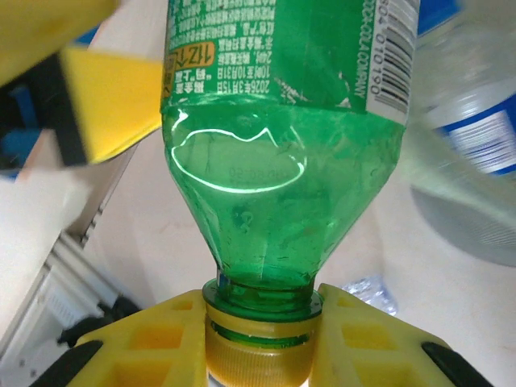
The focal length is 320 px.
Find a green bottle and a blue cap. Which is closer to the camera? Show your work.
Green bottle: pixel (285, 101), depth ≈ 5.8 cm
Blue cap: pixel (434, 11), depth ≈ 17.8 cm
Compare the depths: 5.8 < 17.8
Closer to the camera: green bottle
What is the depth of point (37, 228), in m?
0.60
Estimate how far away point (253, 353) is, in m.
0.07
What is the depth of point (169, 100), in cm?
6.7
